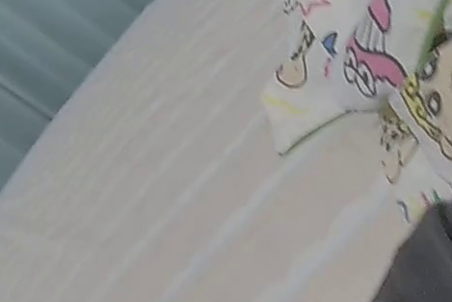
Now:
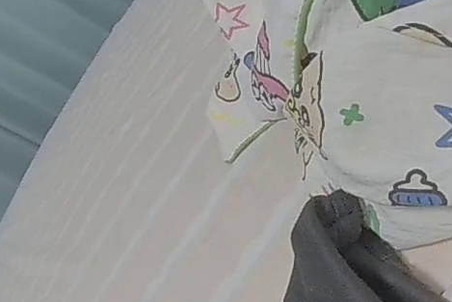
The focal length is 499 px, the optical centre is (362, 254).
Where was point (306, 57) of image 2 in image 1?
[443, 35]
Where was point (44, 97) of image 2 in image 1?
[60, 70]
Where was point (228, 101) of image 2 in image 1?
[290, 87]
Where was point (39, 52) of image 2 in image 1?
[60, 22]
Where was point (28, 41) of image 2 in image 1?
[54, 10]
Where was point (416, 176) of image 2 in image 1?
out of view
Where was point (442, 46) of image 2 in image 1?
out of view
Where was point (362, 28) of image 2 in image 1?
out of view
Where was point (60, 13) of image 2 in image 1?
out of view
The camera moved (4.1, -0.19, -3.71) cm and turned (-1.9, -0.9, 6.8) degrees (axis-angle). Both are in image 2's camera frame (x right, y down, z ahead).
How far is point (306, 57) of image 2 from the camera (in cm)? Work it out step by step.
Same point in image 1: (443, 35)
Lens distortion: too large to triangulate
Depth ≈ 18.6 cm
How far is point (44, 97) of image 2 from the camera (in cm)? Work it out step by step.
Same point in image 1: (60, 70)
Lens distortion: too large to triangulate
Depth ≈ 134.0 cm
